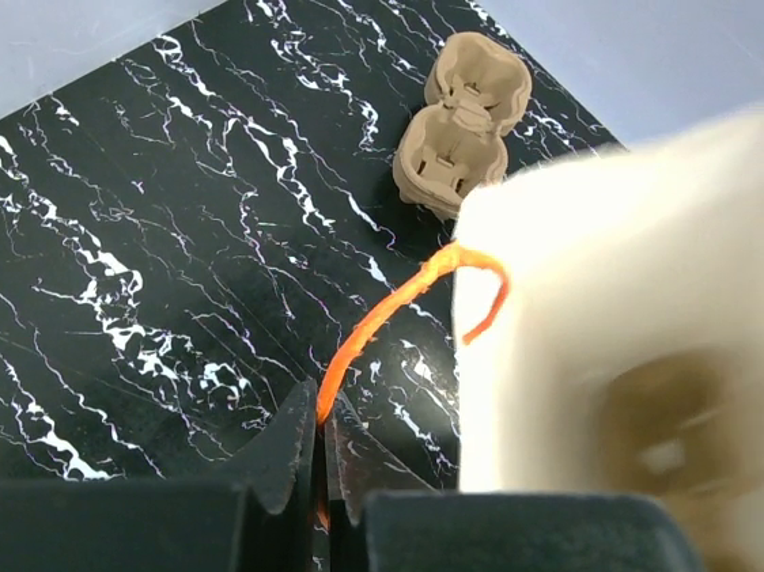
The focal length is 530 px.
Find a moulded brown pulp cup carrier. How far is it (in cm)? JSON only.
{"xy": [479, 68], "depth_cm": 58.5}
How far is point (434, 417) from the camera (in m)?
0.506
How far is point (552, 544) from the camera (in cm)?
3.3
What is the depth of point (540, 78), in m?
0.672
